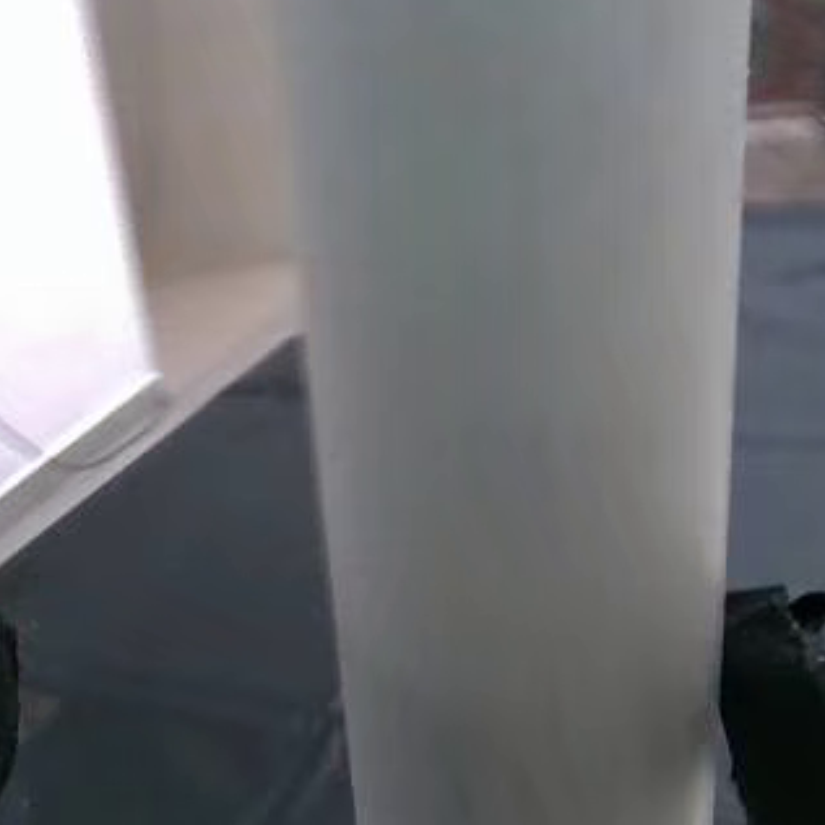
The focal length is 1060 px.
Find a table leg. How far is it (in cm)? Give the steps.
Pixel: (516, 511)
Edges: (327, 537), (725, 534)
Apparent span = sqrt((725 - 327)^2 + (537 - 534)^2) = 398 px
Actual span: about 3.2 cm
Depth = focal length * actual span / apparent span = 1060 * 3.2 / 398 = 8.5 cm
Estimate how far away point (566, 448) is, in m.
0.077
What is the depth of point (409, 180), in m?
0.072
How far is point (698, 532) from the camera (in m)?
0.083
